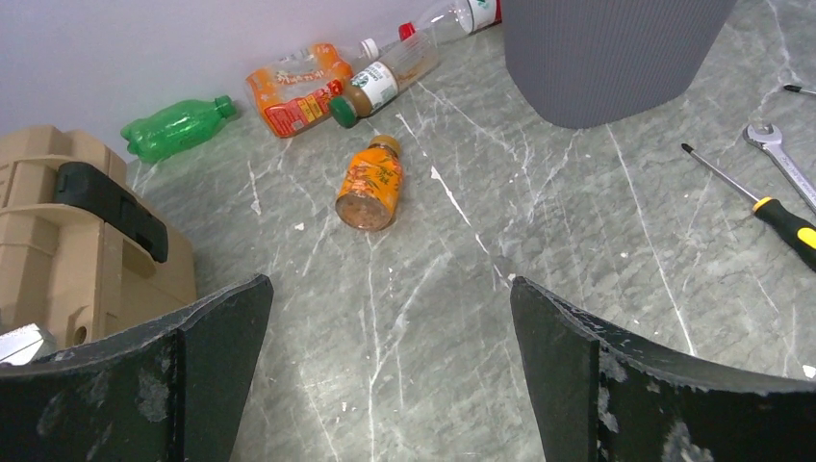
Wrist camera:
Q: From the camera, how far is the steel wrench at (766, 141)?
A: 43.6 centimeters from the camera.
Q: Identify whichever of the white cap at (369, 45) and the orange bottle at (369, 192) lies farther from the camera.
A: The white cap sits farther back.
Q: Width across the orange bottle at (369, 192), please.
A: Approximately 5.9 centimeters.
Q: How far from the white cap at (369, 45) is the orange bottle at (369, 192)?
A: I'd say 28.3 centimeters.
